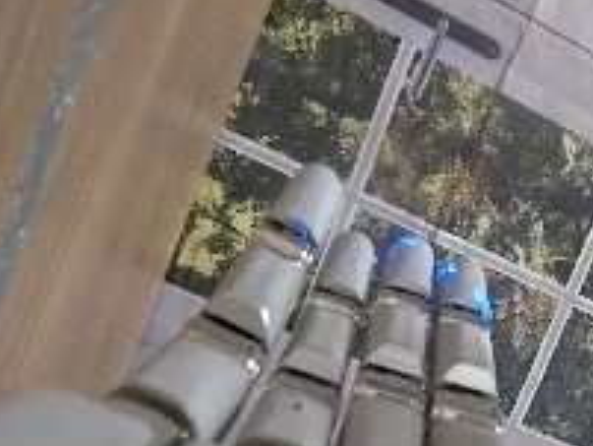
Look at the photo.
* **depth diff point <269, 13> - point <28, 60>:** 271mm
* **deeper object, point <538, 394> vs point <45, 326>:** point <538, 394>
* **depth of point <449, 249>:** 522mm
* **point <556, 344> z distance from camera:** 519mm
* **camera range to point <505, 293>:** 521mm
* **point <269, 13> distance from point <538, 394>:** 345mm
